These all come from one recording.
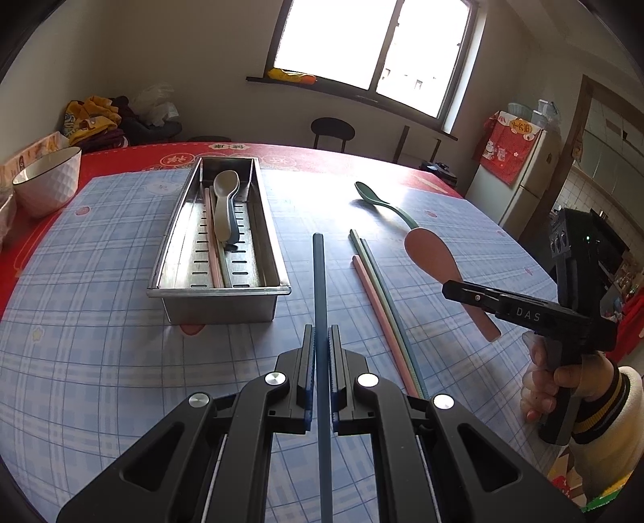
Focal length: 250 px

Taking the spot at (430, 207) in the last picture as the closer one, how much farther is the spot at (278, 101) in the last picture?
0.573 m
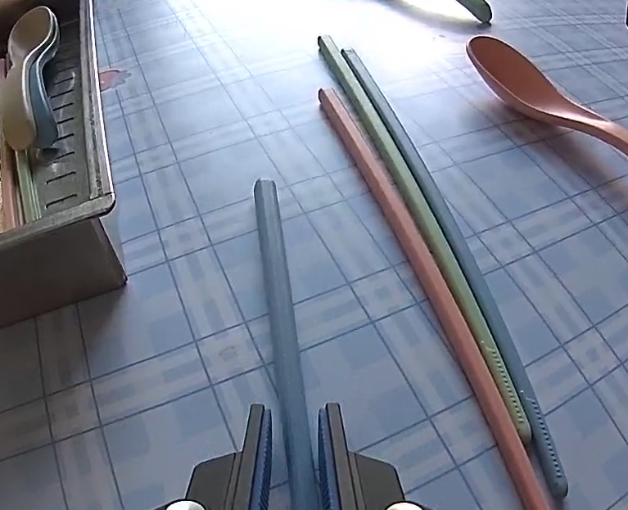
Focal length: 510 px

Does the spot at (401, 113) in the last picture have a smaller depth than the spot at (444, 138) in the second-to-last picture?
yes
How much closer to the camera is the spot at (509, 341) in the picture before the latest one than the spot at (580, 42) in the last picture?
0.058 m
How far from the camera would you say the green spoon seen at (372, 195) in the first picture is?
0.418 m
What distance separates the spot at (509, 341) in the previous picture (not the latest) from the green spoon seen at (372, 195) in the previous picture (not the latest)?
0.321 m
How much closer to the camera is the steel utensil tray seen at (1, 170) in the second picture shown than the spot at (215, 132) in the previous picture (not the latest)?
0.858 m
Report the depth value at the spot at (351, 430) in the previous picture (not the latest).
0.064 m
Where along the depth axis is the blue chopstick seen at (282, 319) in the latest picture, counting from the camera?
0.151 m
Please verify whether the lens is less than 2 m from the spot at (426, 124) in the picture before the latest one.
yes
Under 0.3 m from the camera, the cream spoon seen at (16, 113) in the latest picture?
yes
